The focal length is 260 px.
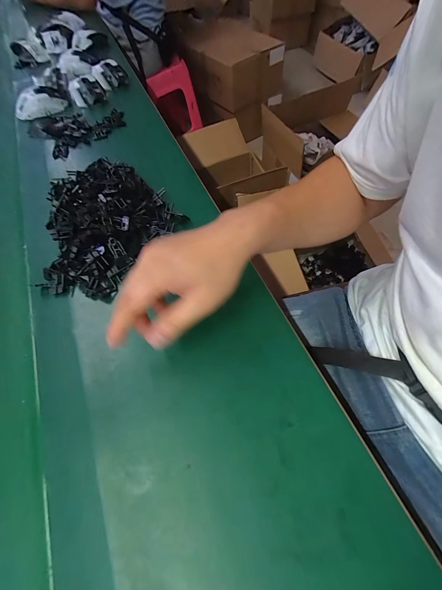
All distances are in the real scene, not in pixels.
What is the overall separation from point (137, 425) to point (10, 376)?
0.560ft

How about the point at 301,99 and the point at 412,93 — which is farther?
the point at 301,99

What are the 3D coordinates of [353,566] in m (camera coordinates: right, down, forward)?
(0.111, 0.226, 0.219)

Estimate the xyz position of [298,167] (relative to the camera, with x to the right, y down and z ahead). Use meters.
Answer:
(0.377, -0.622, 1.283)

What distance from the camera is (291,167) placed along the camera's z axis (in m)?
1.273

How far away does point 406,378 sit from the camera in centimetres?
30.2

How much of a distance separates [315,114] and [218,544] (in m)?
1.598

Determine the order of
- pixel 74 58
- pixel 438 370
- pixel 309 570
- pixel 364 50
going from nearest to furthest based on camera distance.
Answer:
pixel 309 570
pixel 438 370
pixel 74 58
pixel 364 50

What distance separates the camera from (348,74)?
1.834 metres

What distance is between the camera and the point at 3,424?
0.289 meters

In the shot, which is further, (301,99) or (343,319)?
(301,99)

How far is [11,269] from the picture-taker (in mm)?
392

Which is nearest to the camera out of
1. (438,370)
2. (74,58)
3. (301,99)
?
(438,370)

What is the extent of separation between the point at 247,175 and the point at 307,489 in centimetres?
130.2

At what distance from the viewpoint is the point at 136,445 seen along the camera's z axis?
265 millimetres

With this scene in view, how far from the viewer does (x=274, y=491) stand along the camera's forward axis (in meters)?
0.246

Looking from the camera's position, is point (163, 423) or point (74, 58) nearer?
point (163, 423)

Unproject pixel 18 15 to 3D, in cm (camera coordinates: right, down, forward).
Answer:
(-69.4, -95.7, 90.2)

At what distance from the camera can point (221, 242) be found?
252 mm

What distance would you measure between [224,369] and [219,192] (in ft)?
2.571

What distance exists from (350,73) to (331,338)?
7.502ft

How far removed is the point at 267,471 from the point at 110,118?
66.6 centimetres

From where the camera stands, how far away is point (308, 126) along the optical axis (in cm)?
134.0
